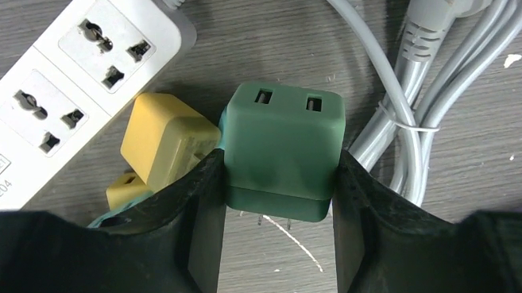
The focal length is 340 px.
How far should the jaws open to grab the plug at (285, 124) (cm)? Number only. 4.0
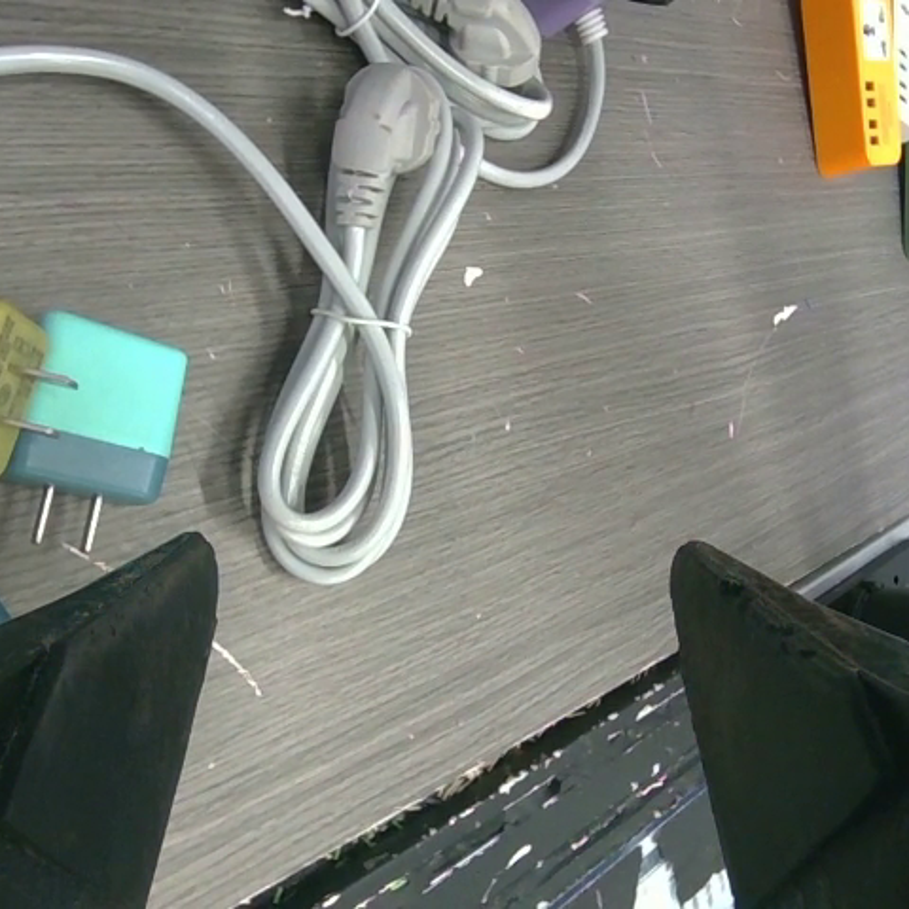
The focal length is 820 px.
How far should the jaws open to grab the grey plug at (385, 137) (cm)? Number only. 3.2
